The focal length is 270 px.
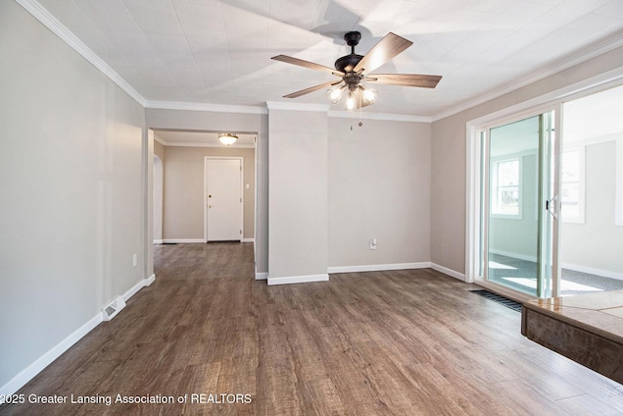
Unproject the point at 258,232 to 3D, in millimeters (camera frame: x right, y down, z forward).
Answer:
(-756, 339, 3758)

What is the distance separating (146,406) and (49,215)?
142cm

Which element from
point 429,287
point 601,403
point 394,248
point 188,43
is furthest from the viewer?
point 394,248

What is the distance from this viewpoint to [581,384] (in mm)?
1618

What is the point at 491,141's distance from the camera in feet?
11.2

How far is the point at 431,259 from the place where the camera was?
435 cm

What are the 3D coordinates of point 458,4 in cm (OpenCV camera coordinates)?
(96, -132, 174)

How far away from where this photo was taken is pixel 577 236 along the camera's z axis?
14.4 ft

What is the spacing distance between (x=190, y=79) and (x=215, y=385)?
283 cm

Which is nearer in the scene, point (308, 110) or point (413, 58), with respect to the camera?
point (413, 58)

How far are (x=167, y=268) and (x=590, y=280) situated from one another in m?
6.37

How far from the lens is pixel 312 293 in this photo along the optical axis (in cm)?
322

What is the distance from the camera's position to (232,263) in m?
4.72

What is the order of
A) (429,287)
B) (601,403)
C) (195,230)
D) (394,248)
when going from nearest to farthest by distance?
(601,403), (429,287), (394,248), (195,230)

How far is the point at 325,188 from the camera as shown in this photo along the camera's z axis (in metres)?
3.70

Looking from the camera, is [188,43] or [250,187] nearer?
[188,43]

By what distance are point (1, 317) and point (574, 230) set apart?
6.80 m

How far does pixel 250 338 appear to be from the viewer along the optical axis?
85.1 inches

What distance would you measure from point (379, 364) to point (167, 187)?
21.0ft

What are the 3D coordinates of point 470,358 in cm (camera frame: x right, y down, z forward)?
(112, 106, 189)

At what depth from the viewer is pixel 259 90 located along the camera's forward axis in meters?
3.12

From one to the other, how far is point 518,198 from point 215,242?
612 cm

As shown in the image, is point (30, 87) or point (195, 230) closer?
point (30, 87)
